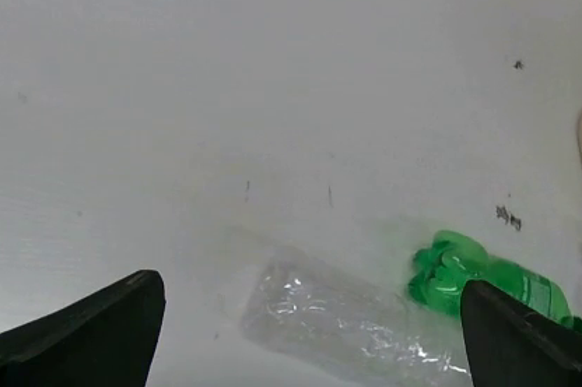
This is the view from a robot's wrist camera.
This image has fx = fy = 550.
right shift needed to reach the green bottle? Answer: yes
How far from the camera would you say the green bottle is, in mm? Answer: about 385mm
